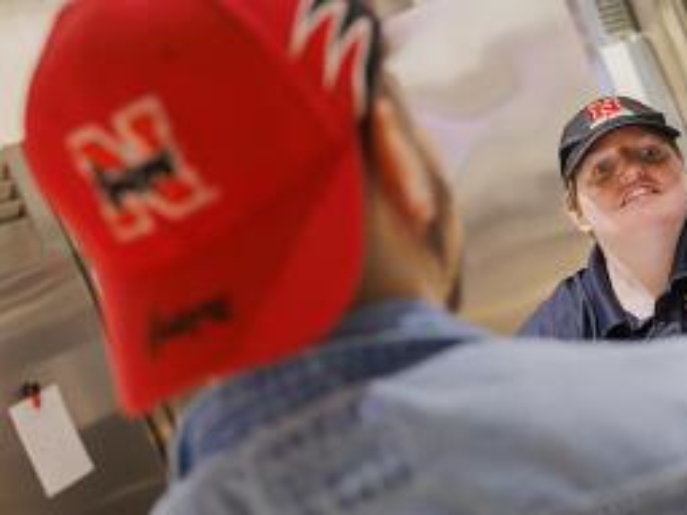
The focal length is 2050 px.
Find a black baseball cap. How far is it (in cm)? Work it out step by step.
Pixel: (605, 124)
Edge pixels: (562, 146), (656, 111)
Size in pixels = sqrt((656 - 562)^2 + (146 - 111)^2) = 100 px
Real size ≈ 17.5 cm
Depth = focal length * real size / size in pixels = 2050 * 17.5 / 100 = 358.8 cm
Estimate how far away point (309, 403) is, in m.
1.87
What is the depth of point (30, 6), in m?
4.95
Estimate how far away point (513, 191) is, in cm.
502.7
